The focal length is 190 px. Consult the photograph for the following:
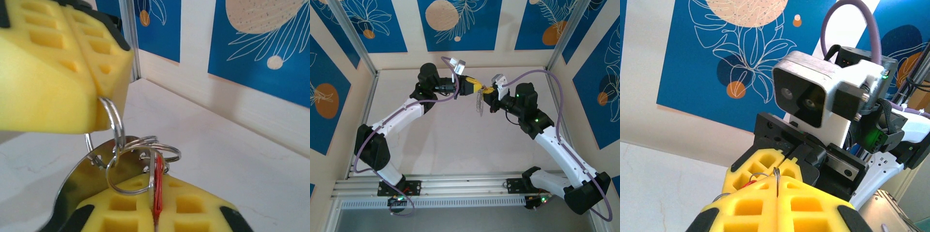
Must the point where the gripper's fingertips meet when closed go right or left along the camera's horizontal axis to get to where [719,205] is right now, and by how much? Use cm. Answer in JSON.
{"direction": "left", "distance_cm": 2.1}

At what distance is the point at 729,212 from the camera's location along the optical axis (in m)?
0.061

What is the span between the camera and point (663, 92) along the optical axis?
60.4cm

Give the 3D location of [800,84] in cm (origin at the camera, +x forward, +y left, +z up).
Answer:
(11.8, -1.6, 1.9)

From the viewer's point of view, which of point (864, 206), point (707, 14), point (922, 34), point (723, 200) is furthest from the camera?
point (864, 206)

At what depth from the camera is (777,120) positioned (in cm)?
16.9

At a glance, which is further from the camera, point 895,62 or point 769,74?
point 769,74

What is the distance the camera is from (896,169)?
1.385ft

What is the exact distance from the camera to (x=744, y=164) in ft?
0.444

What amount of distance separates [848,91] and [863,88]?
0.60 inches

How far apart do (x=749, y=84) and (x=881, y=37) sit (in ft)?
1.480

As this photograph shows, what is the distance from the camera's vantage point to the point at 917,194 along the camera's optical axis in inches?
67.02

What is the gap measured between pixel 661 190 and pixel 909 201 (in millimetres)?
2051

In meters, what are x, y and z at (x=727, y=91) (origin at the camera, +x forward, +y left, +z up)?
(0.626, 0.156, 0.079)

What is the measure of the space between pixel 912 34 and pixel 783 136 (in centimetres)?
69.6

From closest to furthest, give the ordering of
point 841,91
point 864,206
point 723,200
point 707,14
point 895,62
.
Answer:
point 723,200 → point 841,91 → point 895,62 → point 707,14 → point 864,206

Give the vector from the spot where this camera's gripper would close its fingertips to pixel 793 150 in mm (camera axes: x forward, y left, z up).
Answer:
(56, -12, 7)

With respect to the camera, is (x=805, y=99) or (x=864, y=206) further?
(x=864, y=206)

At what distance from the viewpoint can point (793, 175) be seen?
130 mm

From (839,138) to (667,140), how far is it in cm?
67.9

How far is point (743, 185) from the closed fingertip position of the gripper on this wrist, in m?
0.047

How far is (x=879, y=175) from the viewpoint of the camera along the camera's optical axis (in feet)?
1.415

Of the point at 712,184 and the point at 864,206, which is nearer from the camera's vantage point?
the point at 712,184

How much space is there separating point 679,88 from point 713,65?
0.442ft

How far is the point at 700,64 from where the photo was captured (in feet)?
1.912

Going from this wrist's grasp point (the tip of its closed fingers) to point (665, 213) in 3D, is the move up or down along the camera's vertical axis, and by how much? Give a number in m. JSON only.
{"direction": "down", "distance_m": 0.197}

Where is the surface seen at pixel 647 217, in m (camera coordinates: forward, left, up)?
(0.424, 0.288, -0.229)
